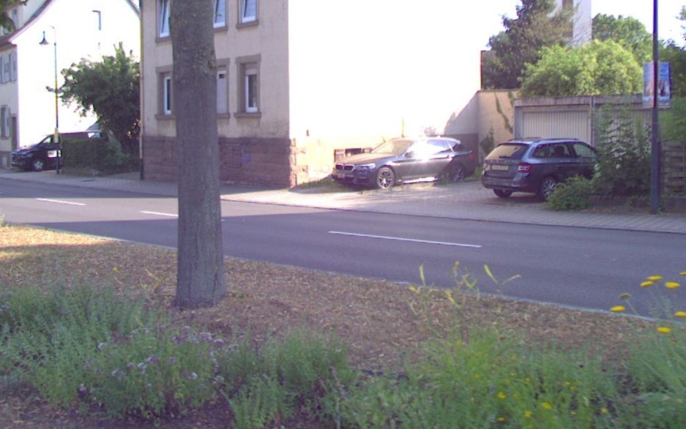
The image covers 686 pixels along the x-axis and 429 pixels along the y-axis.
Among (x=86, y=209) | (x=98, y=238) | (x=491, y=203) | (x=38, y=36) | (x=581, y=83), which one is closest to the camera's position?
(x=98, y=238)

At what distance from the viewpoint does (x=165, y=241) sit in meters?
11.6

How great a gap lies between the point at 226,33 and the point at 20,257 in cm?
1529

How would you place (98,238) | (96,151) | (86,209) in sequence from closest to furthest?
(98,238), (86,209), (96,151)

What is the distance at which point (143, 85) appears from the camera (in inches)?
1076

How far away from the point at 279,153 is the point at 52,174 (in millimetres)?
20521

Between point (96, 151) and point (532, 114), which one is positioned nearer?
point (532, 114)

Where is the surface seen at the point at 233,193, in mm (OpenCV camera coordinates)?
(-3370, -646, 21978)

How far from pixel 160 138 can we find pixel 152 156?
0.89 metres

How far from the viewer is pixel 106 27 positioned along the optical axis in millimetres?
40604

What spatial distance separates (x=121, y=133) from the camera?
1346 inches

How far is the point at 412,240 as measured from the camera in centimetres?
1170

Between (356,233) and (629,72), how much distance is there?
51.2 ft

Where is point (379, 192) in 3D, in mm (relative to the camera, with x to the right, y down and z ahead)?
(1014, -621, 20002)

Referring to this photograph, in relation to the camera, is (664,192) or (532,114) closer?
(664,192)

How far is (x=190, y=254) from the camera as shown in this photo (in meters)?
9.11

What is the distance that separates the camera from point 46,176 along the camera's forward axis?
35489mm

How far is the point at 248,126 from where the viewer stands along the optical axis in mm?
22625

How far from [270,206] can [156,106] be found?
10.2 metres

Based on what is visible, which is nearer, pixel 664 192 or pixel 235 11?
pixel 664 192

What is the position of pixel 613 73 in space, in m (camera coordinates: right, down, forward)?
(9.22, -4.70, 24.08)

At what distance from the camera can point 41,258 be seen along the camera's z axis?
9000 mm

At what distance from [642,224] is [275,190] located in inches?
449
